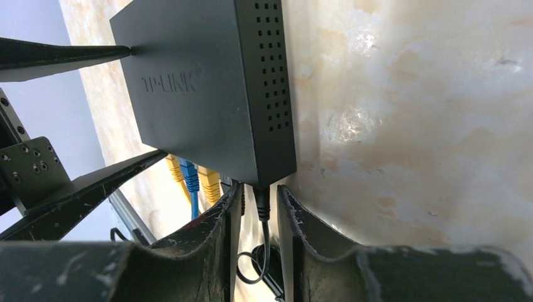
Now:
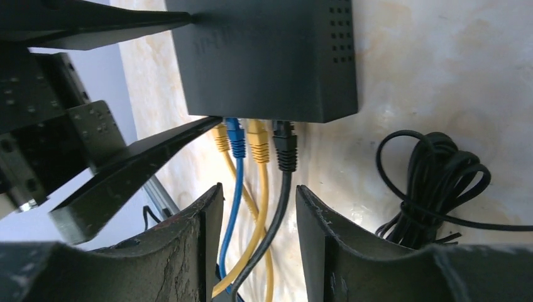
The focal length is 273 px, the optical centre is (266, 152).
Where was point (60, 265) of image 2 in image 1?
on the gripper
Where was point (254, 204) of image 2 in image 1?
hidden
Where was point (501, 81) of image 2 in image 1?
[435, 113]
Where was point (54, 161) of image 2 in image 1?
out of view
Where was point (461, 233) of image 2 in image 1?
hidden
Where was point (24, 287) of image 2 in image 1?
on the gripper
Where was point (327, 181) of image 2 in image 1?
hidden
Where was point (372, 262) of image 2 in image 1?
on the gripper
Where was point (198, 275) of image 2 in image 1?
on the gripper
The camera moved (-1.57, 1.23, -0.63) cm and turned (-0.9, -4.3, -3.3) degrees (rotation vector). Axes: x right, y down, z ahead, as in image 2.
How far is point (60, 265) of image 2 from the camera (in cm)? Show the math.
In image 1: it moves with the camera, so can't triangulate
Estimated depth ~ 3.4 cm
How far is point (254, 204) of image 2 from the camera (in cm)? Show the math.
In image 1: hidden, so can't triangulate
Estimated depth ~ 23.9 cm
